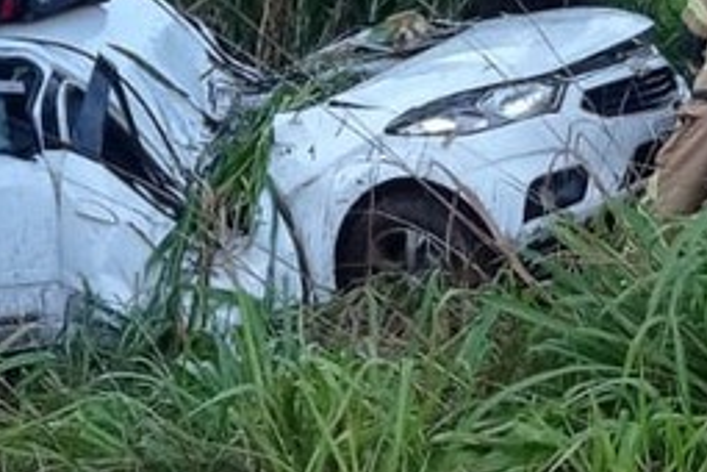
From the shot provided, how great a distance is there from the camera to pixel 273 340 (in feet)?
18.9

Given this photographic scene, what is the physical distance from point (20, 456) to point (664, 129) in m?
2.84

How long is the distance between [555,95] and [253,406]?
2.43 meters

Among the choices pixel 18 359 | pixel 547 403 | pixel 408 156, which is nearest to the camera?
pixel 547 403

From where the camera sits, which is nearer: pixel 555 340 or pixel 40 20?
pixel 555 340

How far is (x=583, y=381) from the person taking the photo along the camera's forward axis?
16.5 feet

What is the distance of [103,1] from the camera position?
7.95 metres

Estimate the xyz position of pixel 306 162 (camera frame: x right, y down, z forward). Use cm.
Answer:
(-14, -22, 703)

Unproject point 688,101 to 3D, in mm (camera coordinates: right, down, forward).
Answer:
(974, -391, 6829)

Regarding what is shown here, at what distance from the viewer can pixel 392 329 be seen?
19.2 ft

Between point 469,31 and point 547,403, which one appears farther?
point 469,31

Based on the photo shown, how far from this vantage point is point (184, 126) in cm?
757

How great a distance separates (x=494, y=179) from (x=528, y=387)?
2.05 m

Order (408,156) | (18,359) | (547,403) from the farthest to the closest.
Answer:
(408,156) → (18,359) → (547,403)

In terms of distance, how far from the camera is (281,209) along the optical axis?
21.8 feet

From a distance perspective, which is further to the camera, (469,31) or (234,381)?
(469,31)

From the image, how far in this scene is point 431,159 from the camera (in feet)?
23.1

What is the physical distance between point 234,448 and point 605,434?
863 millimetres

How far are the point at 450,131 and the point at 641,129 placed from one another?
2.16 feet

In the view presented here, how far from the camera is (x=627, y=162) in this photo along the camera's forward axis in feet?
23.8

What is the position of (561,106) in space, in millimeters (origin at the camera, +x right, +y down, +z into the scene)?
(643, -398, 7273)

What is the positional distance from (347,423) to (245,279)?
152cm

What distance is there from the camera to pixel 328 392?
5109 millimetres
